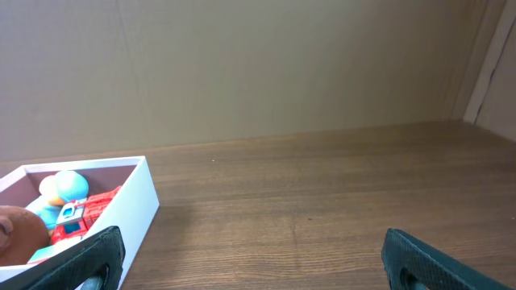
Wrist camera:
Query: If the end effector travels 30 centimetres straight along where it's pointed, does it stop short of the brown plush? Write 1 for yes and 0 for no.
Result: 0
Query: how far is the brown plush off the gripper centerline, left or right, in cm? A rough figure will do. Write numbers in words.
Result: twenty-five centimetres left
